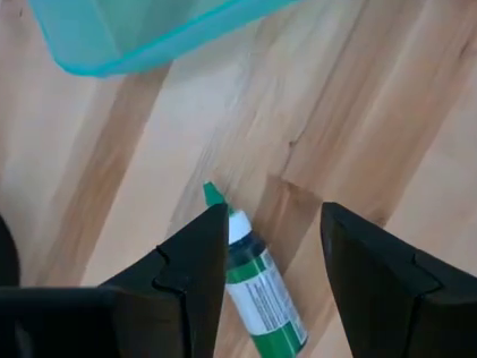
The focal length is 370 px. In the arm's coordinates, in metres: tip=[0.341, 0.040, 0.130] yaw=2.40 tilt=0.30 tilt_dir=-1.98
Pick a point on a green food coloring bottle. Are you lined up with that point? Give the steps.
Green food coloring bottle: at (258, 290)
Going straight down, the gripper lands at: (280, 172)
Gap right in the image: about -0.012 m
Gap up in the image: about -0.070 m
Image right, in the arm's axes = (cos(yaw), sin(yaw)) = (cos(2.40), sin(2.40)) = (-0.737, 0.675)
Image up, in the arm's axes = (-sin(yaw), cos(yaw)) = (-0.675, -0.737)
Move = gap right * image right + gap up * image up = -0.012 * (-0.737, 0.675) + (-0.070) * (-0.675, -0.737) = (0.056, 0.043) m
New position = tip + move = (0.341, 0.040) + (0.056, 0.043) = (0.397, 0.083) m
Length of the move = sqrt(0.056^2 + 0.043^2) = 0.071 m
Lined up (within 0.02 m)? 0.071 >= 0.02, so no
